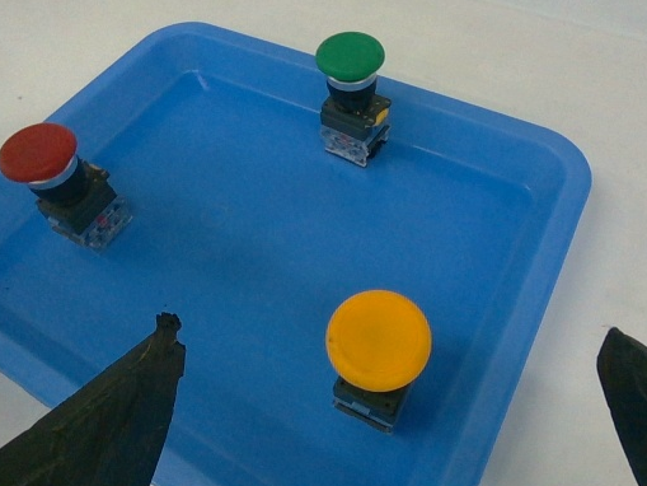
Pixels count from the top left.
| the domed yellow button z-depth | 7.2 inches |
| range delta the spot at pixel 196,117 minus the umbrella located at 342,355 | not found |
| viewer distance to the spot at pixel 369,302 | 7.5 inches |
